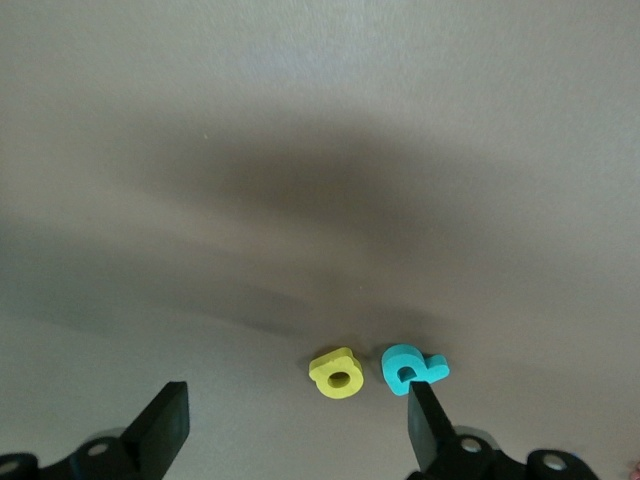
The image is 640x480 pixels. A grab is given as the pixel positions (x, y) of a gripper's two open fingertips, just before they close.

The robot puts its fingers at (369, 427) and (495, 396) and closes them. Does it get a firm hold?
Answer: No

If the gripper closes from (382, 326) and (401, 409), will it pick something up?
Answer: Yes

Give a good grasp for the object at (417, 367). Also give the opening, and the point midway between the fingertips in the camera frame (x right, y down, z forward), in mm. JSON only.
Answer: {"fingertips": [[350, 386], [480, 344]], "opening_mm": 69, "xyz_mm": [46, 62, 197]}

